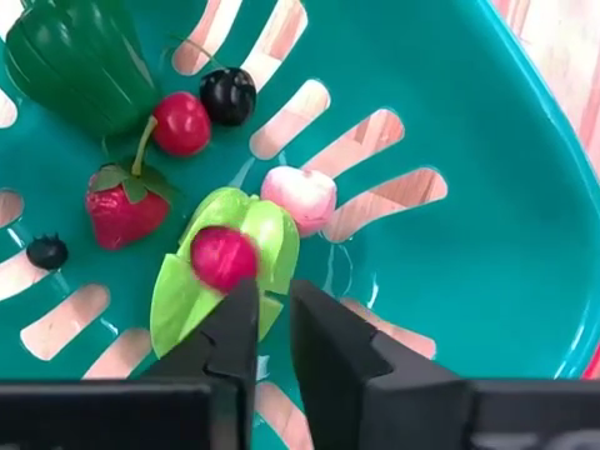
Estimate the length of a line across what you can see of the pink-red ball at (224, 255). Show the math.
Actual size ≈ 2.2 cm
Opposite edges: (195, 273), (250, 240)
Size in the image = √((250 − 195)² + (273 − 240)²) = 64 px
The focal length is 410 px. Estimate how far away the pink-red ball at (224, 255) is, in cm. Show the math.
Depth = focal length × actual size ÷ size in the image = 410 × 2.2 ÷ 64 = 14.1 cm
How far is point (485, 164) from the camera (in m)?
0.131
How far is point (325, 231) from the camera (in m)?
0.191
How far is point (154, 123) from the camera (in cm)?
15.6
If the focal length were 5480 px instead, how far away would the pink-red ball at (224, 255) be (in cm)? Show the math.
Depth = focal length × actual size ÷ size in the image = 5480 × 2.2 ÷ 64 = 188.4 cm
